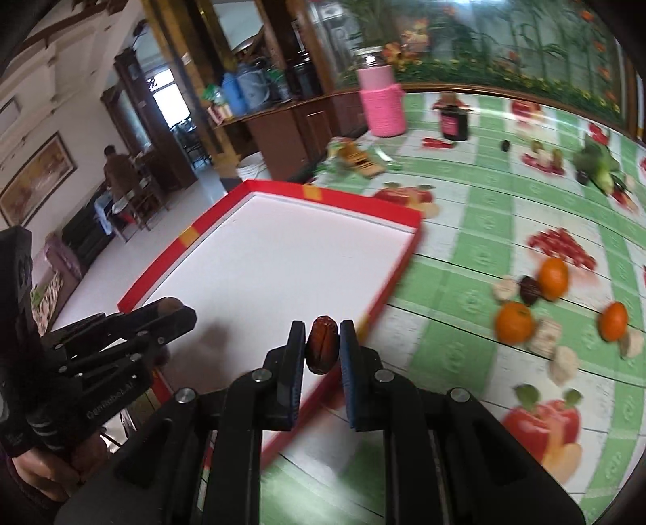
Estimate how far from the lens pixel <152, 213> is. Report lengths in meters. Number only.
2.777

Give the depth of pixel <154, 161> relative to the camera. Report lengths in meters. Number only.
2.909

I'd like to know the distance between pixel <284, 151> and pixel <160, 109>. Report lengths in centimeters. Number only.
263.6

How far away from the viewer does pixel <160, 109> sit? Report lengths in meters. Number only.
2.414

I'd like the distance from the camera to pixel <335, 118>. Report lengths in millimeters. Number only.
1287

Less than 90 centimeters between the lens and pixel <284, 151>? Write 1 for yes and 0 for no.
0

